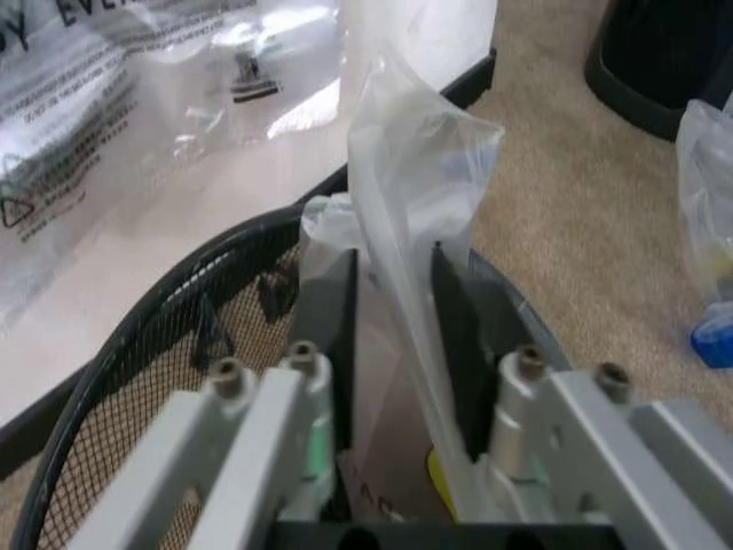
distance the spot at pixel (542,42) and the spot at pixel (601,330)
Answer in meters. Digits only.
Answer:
0.478
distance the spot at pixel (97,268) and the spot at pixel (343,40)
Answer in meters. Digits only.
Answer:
0.290
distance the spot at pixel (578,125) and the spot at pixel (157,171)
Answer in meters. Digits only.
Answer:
0.621
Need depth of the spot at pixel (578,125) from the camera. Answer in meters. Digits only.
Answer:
0.616
